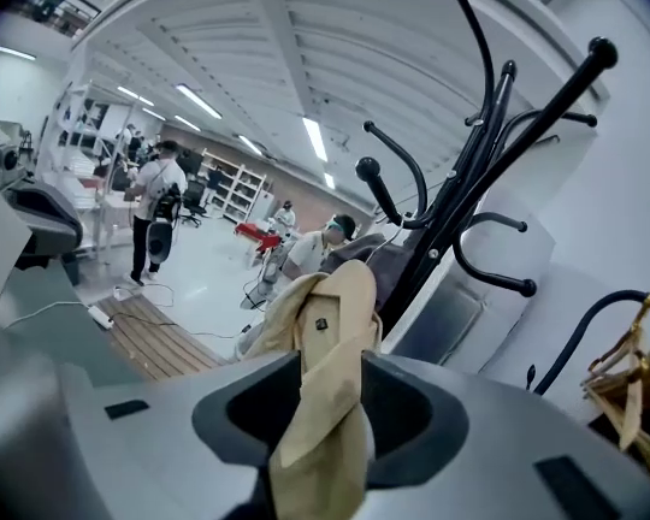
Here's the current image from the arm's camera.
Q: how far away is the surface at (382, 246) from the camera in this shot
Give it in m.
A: 0.228 m.
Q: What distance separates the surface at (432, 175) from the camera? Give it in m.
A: 2.045 m.
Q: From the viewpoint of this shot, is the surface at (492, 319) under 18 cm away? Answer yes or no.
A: No.
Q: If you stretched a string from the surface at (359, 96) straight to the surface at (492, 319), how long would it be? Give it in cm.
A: 213.1 cm.
